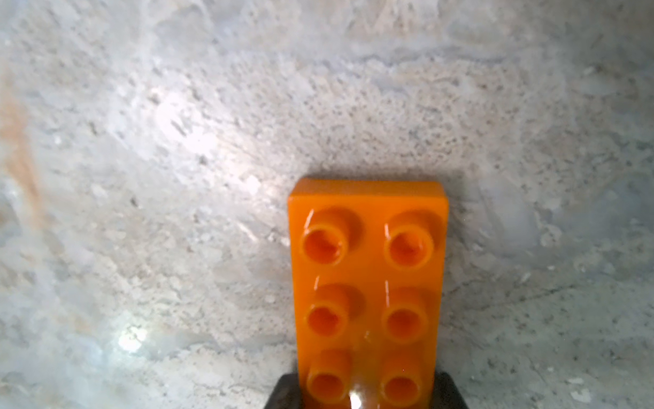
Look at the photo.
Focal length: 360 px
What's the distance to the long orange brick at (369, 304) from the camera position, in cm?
7.8 centimeters
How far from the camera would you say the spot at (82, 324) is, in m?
0.101 meters
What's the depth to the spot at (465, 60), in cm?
6.7 centimeters
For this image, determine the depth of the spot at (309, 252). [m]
0.073 meters
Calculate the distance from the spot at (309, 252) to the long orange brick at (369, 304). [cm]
1.7 centimeters
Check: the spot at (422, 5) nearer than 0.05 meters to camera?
no
